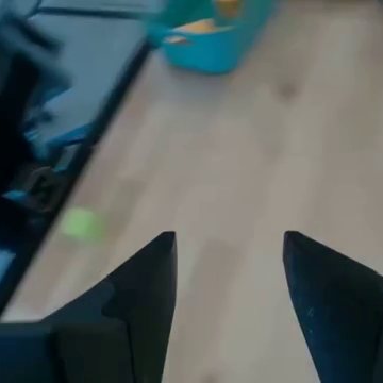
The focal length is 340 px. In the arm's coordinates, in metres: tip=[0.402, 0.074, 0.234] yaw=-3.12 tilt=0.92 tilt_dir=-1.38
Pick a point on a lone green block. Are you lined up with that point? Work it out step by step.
Lone green block: at (81, 222)
Spot straight below the gripper: (272, 343)
Gap right in the picture ≈ -0.193 m
Gap up in the picture ≈ 0.124 m
Picture right, in the arm's axes = (cos(yaw), sin(yaw)) = (cos(-3.12), sin(-3.12)) = (-1.000, -0.022)
Picture up, in the arm's axes = (-sin(yaw), cos(yaw)) = (0.022, -1.000)
Move = gap right · picture right + gap up · picture up = -0.193 · (-1.000, -0.022) + 0.124 · (0.022, -1.000) = (0.196, -0.120) m
Target = tip + move = (0.402, 0.074) + (0.196, -0.120) = (0.598, -0.046) m
Length of the move = √(0.196² + (-0.120)²) = 0.230 m
Lined up (within 0.02 m)? 0.230 ≥ 0.02, so no
